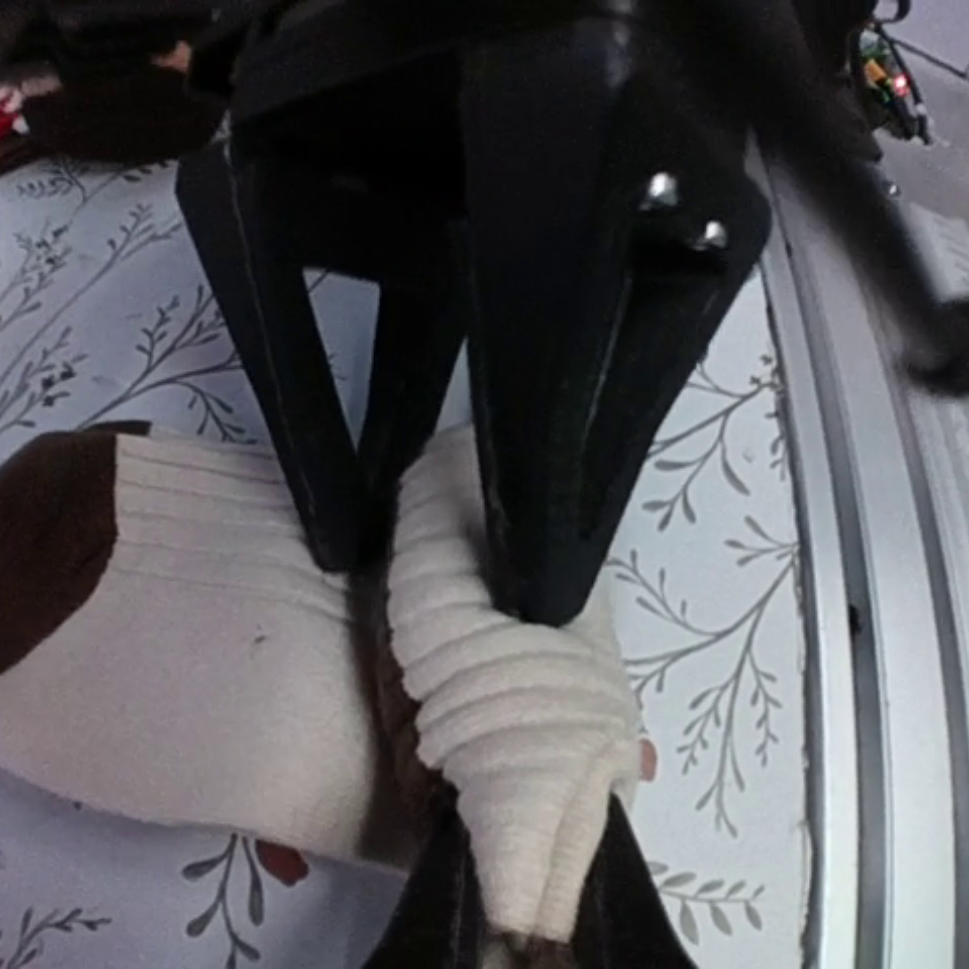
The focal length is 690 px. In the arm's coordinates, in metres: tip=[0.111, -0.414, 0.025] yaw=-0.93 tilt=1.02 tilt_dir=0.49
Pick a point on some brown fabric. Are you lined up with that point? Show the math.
Brown fabric: at (31, 546)
Going straight down, the gripper lands at: (531, 822)
Gap right in the image ≈ -0.094 m
Gap up in the image ≈ 0.040 m
Image right, in the arm's axes = (cos(yaw), sin(yaw)) = (cos(-0.93), sin(-0.93)) = (0.598, -0.802)
Image up, in the arm's axes = (-sin(yaw), cos(yaw)) = (0.802, 0.598)
Move = gap right · image right + gap up · image up = -0.094 · (0.598, -0.802) + 0.040 · (0.802, 0.598) = (-0.024, 0.099) m
Target = tip + move = (0.111, -0.414) + (-0.024, 0.099) = (0.087, -0.315) m
Length of the move = √((-0.024)² + 0.099²) = 0.102 m
Lined up (within 0.02 m)? 0.102 ≥ 0.02, so no
